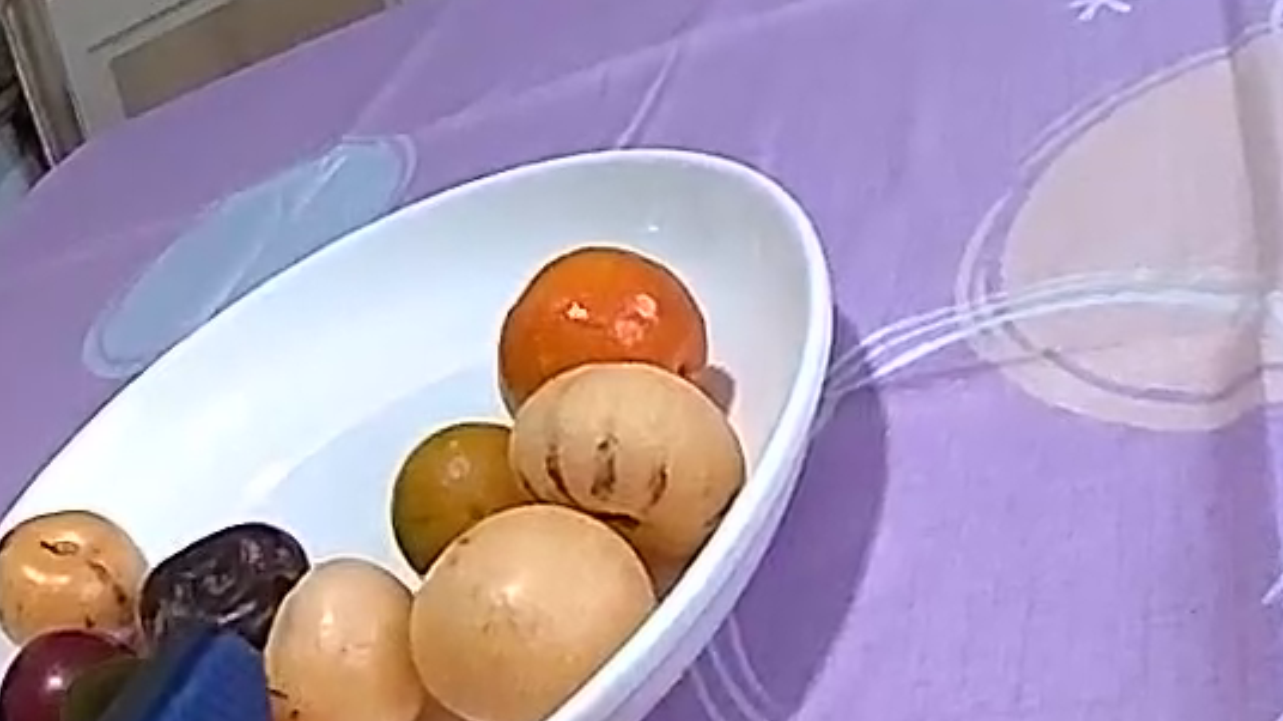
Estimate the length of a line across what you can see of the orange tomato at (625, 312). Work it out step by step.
Physical size ≈ 4.3 cm
Edge pixels: (501, 336), (694, 299)
Size in the image = sqrt((694 - 501)^2 + (336 - 299)^2) = 197 px
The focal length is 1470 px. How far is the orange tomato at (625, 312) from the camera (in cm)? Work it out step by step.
Distance = focal length * physical size / size in the image = 1470 * 4.3 / 197 = 32.1 cm
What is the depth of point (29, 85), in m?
1.585
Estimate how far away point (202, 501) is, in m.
0.395
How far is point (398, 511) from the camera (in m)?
0.299
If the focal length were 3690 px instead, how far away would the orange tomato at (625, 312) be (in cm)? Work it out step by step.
Distance = focal length * physical size / size in the image = 3690 * 4.3 / 197 = 80.5 cm
